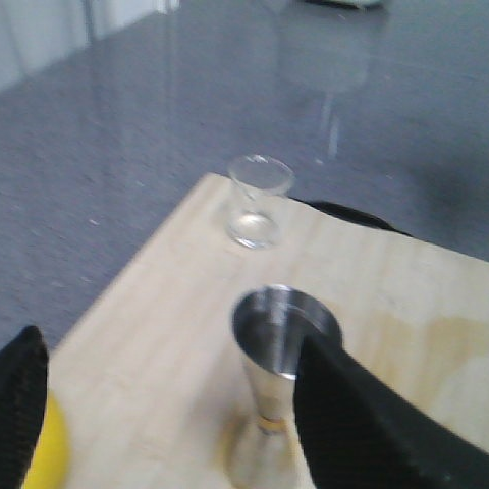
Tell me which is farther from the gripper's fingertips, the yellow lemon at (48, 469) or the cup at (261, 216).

the cup

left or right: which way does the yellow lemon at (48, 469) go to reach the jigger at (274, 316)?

right

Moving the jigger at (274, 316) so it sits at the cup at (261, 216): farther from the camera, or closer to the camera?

farther

